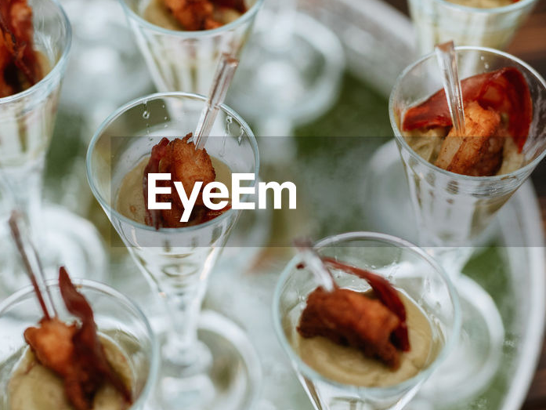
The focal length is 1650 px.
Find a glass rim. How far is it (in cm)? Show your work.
Pixel: (370, 389)
Endpoints: (273, 306), (460, 323)
Apparent size = sqrt((460 - 273)^2 + (323 - 306)^2) = 188 px
True size ≈ 5.6 cm
Depth = focal length * true size / apparent size = 1650 * 5.6 / 188 = 49.1 cm
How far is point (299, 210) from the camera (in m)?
0.650
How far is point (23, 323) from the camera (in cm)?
50.7
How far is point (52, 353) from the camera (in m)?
0.493
